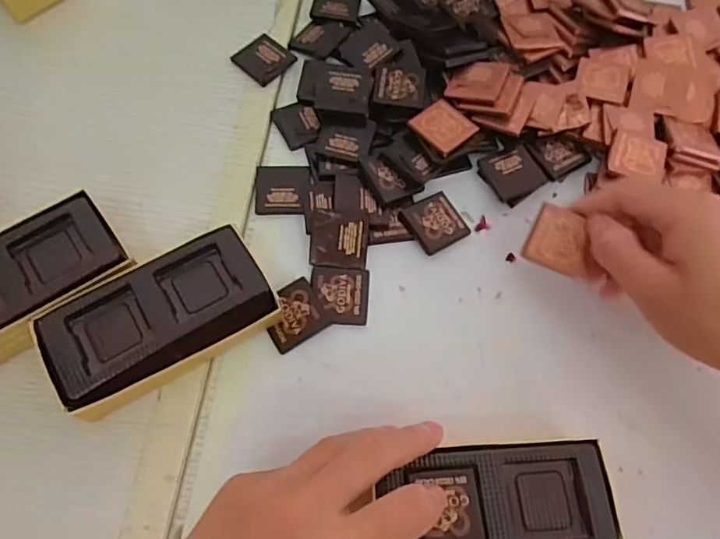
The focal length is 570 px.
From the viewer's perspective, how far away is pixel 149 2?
1.384ft

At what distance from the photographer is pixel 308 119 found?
1.261 feet

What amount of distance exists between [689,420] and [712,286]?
0.095 metres

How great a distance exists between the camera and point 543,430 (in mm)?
311

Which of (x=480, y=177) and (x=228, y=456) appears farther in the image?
(x=480, y=177)

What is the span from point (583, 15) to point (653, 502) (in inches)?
13.17

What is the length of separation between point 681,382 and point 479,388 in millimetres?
114

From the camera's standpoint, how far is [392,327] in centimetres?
33.1

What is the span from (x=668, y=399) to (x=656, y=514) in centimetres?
6.2

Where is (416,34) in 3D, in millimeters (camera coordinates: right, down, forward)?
(41, -170, 411)

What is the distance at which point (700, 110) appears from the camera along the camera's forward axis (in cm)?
38.0

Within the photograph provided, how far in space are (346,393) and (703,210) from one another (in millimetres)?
197

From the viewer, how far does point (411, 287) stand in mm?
341

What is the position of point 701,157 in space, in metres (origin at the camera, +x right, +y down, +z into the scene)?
(0.216, -0.071, 0.361)

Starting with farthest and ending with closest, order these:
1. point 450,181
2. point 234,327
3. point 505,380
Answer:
point 450,181 > point 505,380 > point 234,327

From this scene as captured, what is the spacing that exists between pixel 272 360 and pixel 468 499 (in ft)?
0.412

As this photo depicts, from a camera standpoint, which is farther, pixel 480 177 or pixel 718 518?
pixel 480 177

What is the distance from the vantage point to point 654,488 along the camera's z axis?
30.1cm

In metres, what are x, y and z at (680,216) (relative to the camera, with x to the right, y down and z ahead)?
(0.150, -0.025, 0.266)

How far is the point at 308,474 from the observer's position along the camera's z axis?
230mm

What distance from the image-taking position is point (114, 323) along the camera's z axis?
0.945 ft

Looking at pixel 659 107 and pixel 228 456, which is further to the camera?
pixel 659 107

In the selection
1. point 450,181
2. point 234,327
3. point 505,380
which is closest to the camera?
point 234,327
